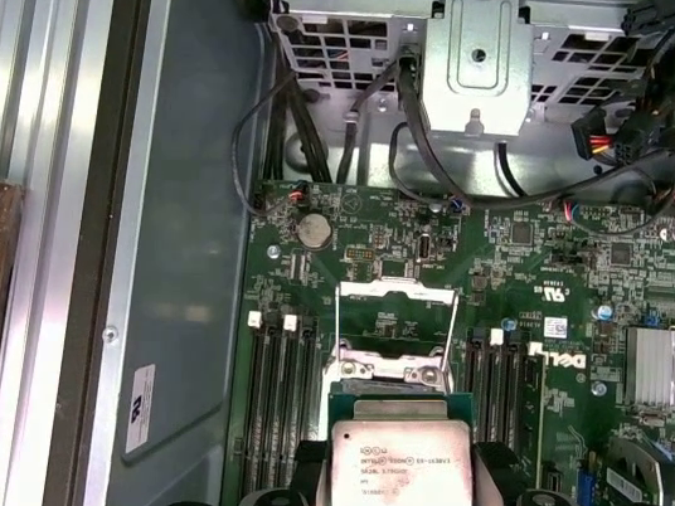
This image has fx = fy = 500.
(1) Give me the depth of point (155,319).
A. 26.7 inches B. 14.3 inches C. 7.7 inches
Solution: C
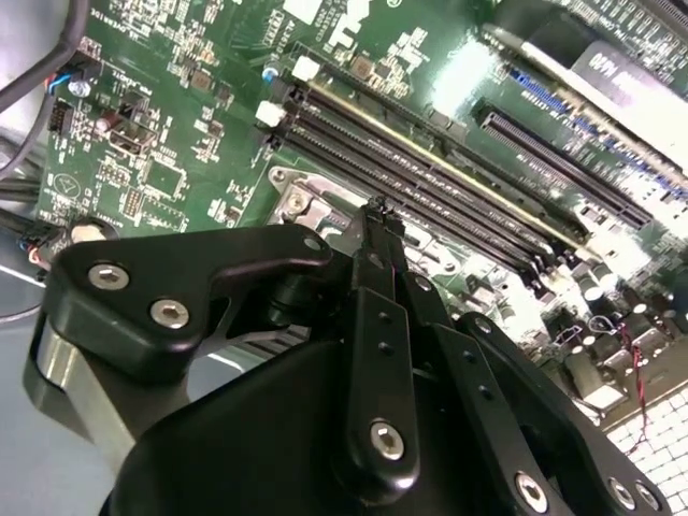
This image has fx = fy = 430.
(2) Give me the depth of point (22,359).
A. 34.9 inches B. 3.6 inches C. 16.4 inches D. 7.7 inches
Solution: D
